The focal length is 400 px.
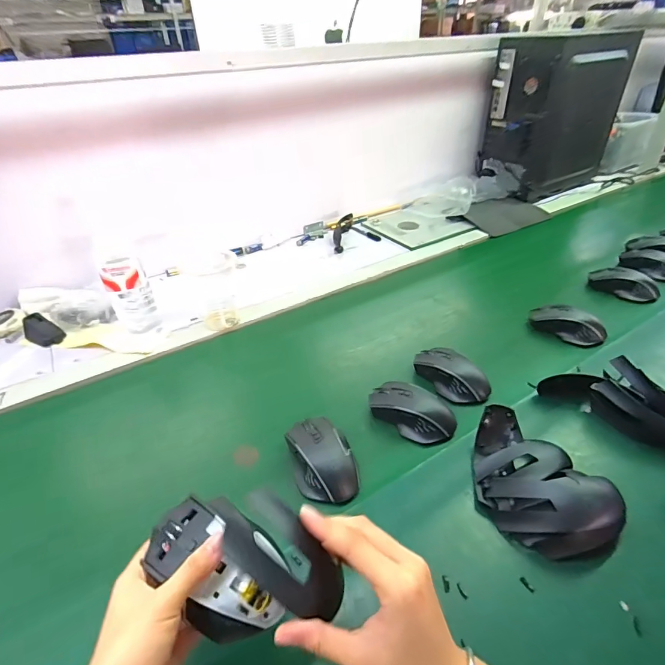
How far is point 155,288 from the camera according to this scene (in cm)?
86.1

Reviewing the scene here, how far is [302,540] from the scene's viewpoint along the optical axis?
28.1 cm

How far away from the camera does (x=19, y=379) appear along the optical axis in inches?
25.24

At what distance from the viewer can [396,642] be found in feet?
0.815

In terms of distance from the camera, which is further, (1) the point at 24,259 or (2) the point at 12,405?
(1) the point at 24,259

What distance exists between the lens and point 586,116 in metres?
1.079

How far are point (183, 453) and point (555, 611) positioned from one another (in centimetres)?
72.5

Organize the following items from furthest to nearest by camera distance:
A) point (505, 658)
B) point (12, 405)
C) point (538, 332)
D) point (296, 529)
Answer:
point (538, 332), point (12, 405), point (505, 658), point (296, 529)

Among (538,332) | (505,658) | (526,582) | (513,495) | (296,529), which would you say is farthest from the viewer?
(538,332)

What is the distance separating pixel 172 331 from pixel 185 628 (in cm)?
52.6

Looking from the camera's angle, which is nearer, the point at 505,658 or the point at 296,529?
the point at 296,529

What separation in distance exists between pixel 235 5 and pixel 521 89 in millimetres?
730

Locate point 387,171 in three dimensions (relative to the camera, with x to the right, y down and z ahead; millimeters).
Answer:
(150, -436, 1092)

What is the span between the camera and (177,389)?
0.861 m

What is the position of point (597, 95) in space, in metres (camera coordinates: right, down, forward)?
(0.691, -0.619, 1.055)

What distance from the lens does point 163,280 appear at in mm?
891

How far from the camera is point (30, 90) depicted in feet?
2.235

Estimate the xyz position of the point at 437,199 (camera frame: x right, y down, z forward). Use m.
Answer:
(0.308, -0.392, 1.188)

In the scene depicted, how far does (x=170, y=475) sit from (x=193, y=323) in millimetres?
339

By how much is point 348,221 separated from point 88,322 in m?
0.649

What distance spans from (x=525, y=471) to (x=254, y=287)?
1.959ft

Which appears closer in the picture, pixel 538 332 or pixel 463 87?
pixel 538 332

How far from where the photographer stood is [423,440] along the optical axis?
0.525 metres
